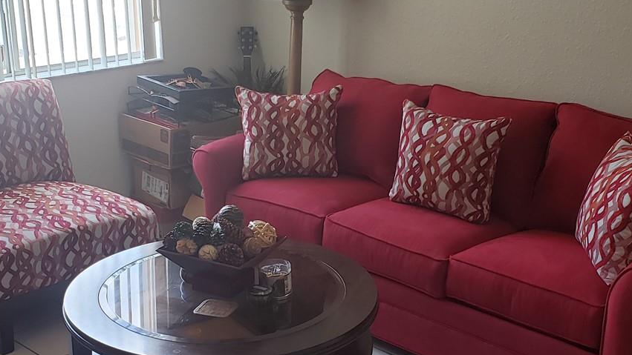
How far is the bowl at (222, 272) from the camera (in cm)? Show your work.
Opposite edges: (157, 249), (275, 248)
Actual size ≈ 35.9 cm
Apparent size = √((275 − 157)² + (249 − 248)²) = 118 px
Focal length ≈ 890 px
Depth = focal length × actual size / apparent size = 890 × 35.9 / 118 = 270.8 cm
